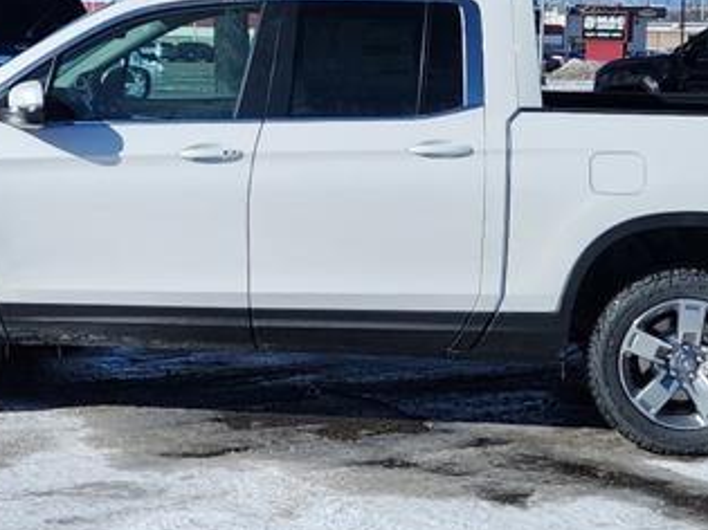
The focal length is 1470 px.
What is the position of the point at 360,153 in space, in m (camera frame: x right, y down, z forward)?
(0.03, -0.44, 5.86)

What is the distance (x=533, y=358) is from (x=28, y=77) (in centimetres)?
239

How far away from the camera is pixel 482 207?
229 inches

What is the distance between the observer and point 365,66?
5.98 meters

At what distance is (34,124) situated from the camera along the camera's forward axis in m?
5.95

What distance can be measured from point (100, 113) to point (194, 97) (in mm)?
396

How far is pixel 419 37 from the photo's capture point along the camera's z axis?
235 inches

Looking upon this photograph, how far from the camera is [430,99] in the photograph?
5902 mm

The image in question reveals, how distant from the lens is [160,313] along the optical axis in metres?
6.00

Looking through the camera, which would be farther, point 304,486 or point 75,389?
point 75,389

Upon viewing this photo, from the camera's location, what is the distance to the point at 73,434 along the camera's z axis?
6.14 metres

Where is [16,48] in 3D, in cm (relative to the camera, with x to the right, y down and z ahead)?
(-256, -164, 1105)

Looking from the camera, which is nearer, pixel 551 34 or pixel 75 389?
pixel 75 389

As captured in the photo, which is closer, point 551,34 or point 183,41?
point 183,41

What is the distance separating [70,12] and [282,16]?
5.53 m

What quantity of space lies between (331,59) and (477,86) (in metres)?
0.61

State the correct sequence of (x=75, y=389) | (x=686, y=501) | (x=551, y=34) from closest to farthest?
1. (x=686, y=501)
2. (x=75, y=389)
3. (x=551, y=34)

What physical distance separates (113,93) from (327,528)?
2.11m

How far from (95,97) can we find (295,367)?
2008 mm

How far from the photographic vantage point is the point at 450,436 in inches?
247

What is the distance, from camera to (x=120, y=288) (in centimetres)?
602

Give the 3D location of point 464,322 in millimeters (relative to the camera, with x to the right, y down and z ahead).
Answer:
(440, 228, 5911)

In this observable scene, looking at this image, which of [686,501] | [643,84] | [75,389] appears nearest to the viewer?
[686,501]
